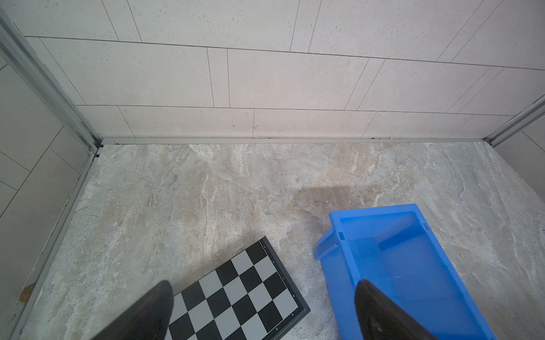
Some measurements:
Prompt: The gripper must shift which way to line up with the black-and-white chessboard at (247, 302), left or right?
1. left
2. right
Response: 1

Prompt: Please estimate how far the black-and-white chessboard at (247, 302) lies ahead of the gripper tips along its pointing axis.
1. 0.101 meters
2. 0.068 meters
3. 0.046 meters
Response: 1

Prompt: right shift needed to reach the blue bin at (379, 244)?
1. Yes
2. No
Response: 1

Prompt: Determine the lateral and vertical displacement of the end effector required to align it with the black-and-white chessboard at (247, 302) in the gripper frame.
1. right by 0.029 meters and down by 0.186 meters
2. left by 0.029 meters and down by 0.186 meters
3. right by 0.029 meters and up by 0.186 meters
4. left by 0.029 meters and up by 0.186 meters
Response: 2

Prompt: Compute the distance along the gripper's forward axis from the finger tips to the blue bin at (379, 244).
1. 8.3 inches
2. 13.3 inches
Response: 1

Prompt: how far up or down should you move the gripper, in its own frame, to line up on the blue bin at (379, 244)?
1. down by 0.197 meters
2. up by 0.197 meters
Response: 1

